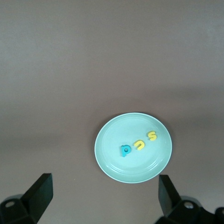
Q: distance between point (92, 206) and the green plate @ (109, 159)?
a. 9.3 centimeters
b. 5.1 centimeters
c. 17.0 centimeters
c
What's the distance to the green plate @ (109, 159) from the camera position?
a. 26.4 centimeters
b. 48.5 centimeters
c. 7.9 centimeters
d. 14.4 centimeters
b
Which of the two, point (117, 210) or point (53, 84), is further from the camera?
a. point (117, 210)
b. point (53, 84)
a
